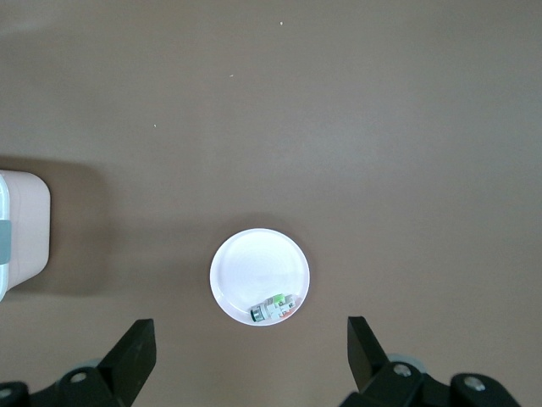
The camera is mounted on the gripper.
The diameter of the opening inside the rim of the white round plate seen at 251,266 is 17 cm.
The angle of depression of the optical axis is 86 deg.
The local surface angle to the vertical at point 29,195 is 12 deg.
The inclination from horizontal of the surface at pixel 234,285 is 2 deg.
